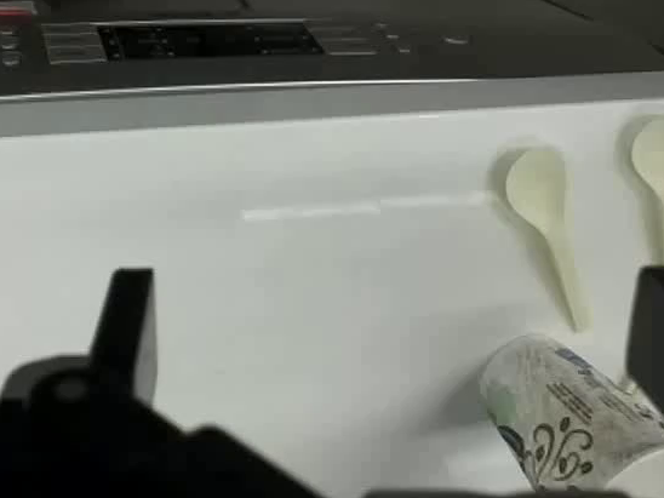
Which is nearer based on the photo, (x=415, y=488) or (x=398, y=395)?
(x=398, y=395)

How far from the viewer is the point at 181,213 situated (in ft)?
1.40

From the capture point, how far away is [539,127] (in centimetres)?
48.0

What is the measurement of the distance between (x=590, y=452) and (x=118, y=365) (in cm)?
39.5

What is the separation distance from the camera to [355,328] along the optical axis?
0.49 meters

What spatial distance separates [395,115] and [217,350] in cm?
15.3

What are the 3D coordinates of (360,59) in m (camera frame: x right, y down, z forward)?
(0.016, -0.108, 0.507)

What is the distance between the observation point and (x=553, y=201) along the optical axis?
0.50 m

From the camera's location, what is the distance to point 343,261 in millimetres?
473

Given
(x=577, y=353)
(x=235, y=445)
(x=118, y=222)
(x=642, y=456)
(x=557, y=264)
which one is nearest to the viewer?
(x=235, y=445)

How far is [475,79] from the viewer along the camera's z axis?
0.54 metres

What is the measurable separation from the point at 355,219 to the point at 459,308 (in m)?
0.09

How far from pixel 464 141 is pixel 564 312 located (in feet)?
0.47

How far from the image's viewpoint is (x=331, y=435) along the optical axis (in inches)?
20.70

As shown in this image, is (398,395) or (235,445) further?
(398,395)

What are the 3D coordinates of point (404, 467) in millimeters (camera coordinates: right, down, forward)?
(42, 132, 561)

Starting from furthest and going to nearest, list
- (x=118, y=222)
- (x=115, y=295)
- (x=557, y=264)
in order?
(x=557, y=264)
(x=118, y=222)
(x=115, y=295)

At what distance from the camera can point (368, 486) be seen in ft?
1.84

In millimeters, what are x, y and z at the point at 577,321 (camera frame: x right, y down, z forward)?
(143, 42, 550)

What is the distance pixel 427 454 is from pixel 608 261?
0.16 meters

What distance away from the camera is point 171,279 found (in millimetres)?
441

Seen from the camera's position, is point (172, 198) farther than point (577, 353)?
No

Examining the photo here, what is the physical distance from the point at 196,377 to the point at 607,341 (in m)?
0.26
